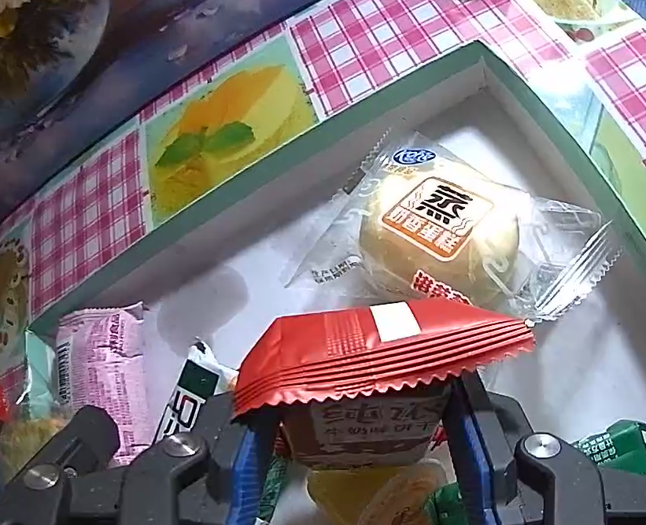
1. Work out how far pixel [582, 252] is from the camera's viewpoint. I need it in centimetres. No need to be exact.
Close to 14 centimetres.
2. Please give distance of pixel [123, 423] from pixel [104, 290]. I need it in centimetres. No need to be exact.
Best guess: 8 centimetres.
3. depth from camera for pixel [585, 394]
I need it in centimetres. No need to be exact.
15 centimetres from the camera.
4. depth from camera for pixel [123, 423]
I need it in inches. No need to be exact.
Close to 8 inches.
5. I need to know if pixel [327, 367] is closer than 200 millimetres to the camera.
Yes.
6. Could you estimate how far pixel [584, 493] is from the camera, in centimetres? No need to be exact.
It's 6 centimetres away.
